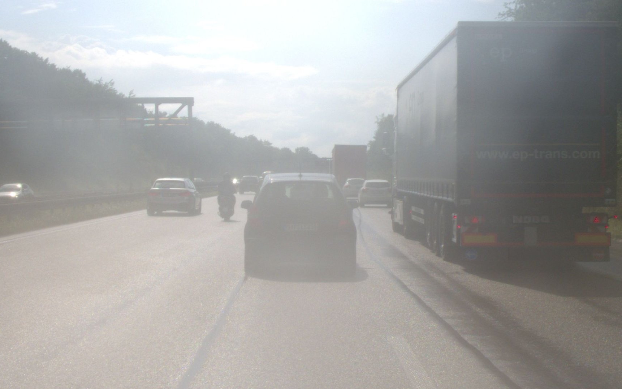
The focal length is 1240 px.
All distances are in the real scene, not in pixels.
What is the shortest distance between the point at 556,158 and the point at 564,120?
59cm

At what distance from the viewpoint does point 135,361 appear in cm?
1003

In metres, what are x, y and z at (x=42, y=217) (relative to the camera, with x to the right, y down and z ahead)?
(-7.66, 0.64, 35.37)

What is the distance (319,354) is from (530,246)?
933 centimetres

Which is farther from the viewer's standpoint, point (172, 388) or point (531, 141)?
point (531, 141)

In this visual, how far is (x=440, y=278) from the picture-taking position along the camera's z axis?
1854 cm

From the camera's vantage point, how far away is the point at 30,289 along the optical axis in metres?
16.1

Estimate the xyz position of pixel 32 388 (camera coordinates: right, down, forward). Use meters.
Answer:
(-1.97, 1.36, 8.79)

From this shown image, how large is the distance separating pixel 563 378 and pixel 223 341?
3.34 meters

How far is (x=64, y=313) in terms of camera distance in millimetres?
13406

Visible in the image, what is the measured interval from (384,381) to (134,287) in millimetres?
8082

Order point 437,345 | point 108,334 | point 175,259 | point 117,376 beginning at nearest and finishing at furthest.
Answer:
point 117,376
point 437,345
point 108,334
point 175,259

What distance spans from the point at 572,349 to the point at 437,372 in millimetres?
2056

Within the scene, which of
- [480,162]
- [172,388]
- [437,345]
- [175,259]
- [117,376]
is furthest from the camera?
[175,259]

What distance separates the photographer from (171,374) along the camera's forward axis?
31.0 ft

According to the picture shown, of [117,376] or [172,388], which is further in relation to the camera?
[117,376]

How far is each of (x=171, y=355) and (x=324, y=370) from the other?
4.99 feet

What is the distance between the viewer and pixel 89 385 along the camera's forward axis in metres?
8.85

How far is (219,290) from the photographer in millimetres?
16058

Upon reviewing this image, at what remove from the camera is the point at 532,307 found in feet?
47.4

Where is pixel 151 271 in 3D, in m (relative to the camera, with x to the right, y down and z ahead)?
(-2.50, 1.20, 19.41)

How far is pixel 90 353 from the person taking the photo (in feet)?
34.3

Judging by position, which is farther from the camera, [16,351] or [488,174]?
[488,174]
